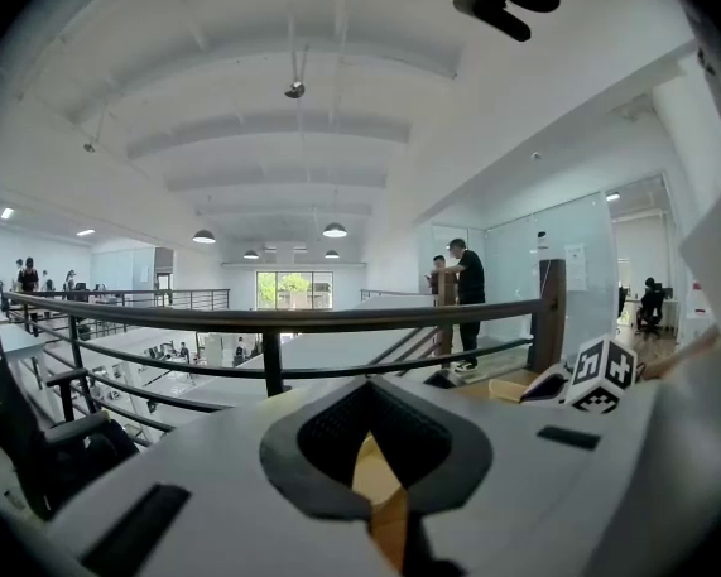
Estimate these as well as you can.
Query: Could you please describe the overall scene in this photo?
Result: The photo shows a bright, white-walled office seen from an upper level, with a metal railing overlooking a lower floor where people are working. Two people stand near a glass wall on the right, and pendant lamps hang from the high ceiling. A pale surface and dark gripper parts fill the foreground.
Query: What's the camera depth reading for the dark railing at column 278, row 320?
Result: 0.62 meters
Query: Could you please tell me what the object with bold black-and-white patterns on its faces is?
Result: A cube with printed markers
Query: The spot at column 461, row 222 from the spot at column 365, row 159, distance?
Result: 2.40 meters
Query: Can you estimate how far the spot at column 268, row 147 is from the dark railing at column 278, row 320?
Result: 3.83 meters
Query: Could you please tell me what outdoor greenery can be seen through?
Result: The window at the far end
